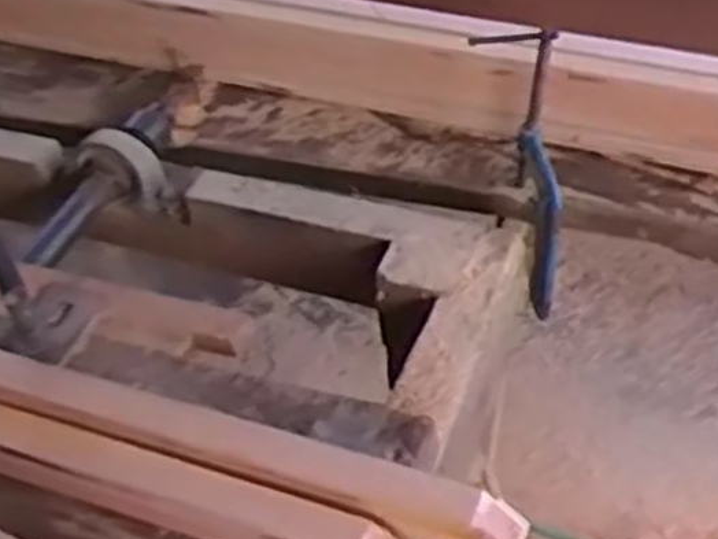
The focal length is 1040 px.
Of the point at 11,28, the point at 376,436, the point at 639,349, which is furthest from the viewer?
the point at 639,349

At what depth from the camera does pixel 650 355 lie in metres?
1.947

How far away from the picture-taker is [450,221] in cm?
115.8

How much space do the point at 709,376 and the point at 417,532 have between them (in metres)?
1.241

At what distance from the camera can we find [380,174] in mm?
1284

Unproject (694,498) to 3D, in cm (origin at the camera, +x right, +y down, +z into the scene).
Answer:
(55.9, 38.2, 170.3)

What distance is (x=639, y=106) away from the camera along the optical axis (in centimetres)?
116.5

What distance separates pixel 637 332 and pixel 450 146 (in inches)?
34.72

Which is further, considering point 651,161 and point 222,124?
point 222,124

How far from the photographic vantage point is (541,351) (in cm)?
195.6

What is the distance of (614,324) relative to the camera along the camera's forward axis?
2.008 meters

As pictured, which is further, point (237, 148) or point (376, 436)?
point (237, 148)

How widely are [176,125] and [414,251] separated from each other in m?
0.411

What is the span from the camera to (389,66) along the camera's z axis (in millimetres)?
1294

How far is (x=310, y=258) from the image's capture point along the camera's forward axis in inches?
47.27

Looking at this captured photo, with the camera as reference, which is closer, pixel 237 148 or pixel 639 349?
pixel 237 148

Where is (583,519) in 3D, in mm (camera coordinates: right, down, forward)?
(365, 406, 1679)

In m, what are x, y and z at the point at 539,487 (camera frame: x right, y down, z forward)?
(0.301, 0.363, 1.726)

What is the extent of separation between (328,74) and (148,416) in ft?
2.010

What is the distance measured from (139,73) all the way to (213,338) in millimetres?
596

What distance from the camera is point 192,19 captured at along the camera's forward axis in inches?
53.95

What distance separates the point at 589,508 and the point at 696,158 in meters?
0.730

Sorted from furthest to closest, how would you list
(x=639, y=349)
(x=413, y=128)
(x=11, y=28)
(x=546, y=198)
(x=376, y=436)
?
1. (x=639, y=349)
2. (x=11, y=28)
3. (x=413, y=128)
4. (x=546, y=198)
5. (x=376, y=436)
